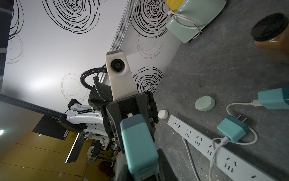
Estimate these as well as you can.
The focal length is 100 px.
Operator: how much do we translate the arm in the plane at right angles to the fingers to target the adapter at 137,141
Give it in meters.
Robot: 0.006 metres to the left and 0.012 metres up
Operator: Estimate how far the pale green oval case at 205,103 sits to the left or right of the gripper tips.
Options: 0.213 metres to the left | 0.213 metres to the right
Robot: 0.213 metres to the right
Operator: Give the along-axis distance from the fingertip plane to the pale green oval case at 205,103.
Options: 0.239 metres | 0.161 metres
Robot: 0.239 metres
